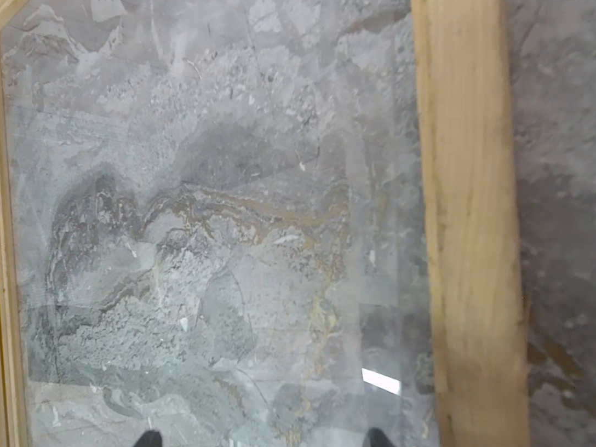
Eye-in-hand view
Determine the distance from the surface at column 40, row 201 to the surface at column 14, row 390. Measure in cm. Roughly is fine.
Approximately 14 cm.
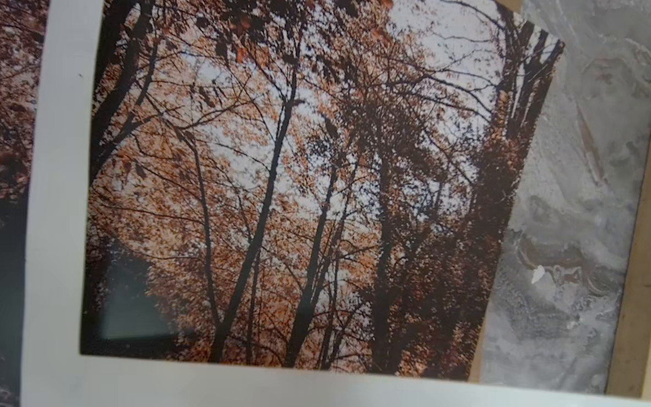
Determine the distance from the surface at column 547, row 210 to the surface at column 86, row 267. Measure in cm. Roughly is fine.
Approximately 25 cm.
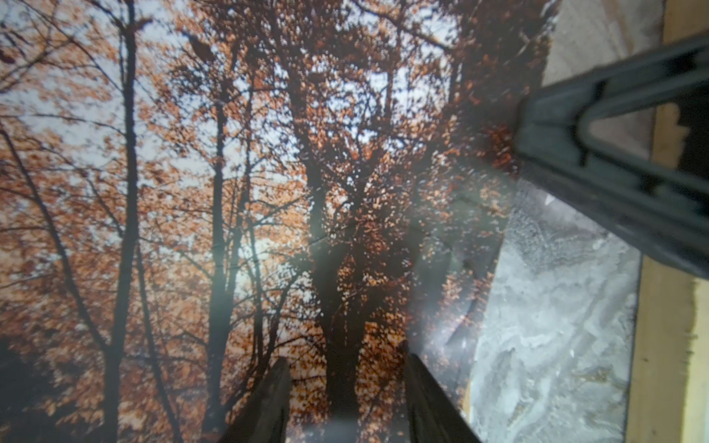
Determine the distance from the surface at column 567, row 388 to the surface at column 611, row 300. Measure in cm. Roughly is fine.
Approximately 5 cm.
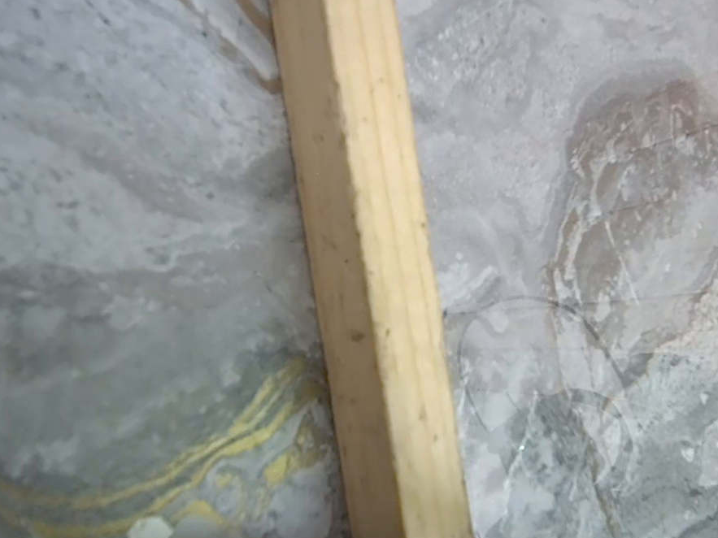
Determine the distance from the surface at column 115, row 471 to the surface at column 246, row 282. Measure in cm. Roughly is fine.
Approximately 3 cm.
